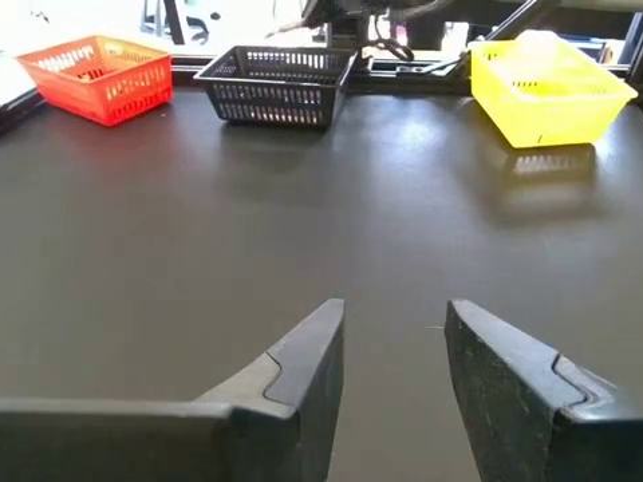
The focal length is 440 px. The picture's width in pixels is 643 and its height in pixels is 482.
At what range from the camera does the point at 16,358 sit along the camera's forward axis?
0.257 m

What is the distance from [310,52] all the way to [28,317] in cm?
41.2

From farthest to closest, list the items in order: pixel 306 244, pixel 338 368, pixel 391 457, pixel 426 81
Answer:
pixel 426 81
pixel 306 244
pixel 391 457
pixel 338 368

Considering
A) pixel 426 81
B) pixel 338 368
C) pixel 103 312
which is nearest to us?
pixel 338 368

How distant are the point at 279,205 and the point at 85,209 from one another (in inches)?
6.42

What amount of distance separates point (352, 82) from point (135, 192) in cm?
30.0

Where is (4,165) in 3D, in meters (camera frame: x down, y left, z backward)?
(-0.073, 0.306, -0.431)

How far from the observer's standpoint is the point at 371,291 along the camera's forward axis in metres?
0.284

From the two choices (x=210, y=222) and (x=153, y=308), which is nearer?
(x=153, y=308)

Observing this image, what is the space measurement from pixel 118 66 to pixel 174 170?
26.6 centimetres

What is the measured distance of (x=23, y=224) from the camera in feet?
1.172

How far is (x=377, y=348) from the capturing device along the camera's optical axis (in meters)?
0.249

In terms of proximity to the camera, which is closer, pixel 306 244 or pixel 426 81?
pixel 306 244

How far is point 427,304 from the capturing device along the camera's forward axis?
0.272 meters

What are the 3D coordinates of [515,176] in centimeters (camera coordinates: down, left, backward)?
(-5.9, -17.5, -38.2)

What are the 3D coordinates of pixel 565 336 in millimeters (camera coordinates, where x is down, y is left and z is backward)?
(57, -145, -248)

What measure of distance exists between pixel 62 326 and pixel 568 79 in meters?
0.522

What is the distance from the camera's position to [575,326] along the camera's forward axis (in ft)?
0.831

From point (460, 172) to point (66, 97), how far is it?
1.440 feet

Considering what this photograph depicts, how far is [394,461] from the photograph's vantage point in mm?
200

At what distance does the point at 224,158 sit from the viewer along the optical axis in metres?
0.427

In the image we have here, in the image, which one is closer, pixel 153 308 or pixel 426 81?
pixel 153 308

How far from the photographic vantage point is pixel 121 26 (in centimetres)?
288.0
